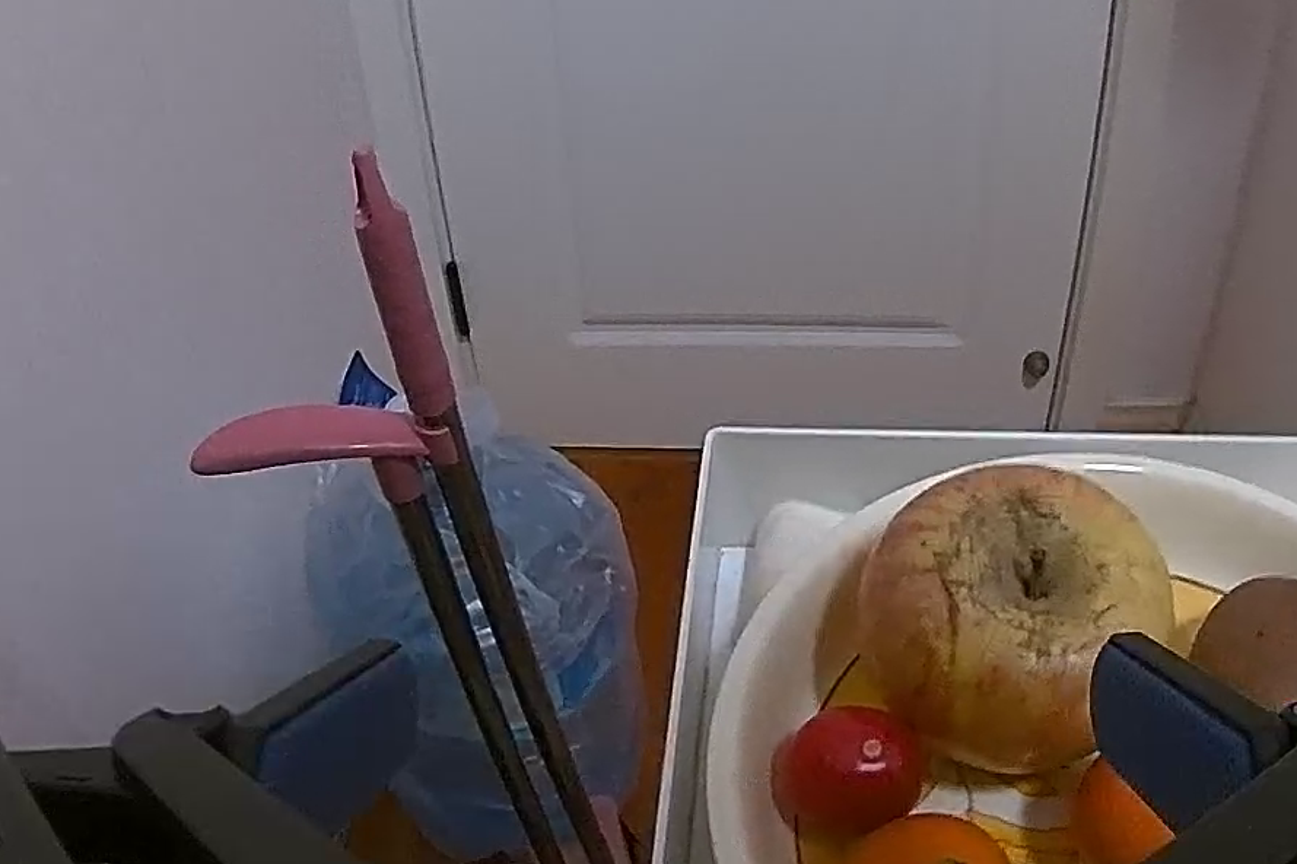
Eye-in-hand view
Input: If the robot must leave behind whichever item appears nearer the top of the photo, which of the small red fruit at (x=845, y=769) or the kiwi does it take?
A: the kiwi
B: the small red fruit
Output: B
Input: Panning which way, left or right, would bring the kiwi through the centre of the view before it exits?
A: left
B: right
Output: B
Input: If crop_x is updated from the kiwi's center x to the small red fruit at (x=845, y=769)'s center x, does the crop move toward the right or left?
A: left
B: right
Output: A
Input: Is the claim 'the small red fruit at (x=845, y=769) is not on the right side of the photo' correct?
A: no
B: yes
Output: A
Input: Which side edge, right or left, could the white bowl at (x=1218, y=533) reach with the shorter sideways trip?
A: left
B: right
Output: B
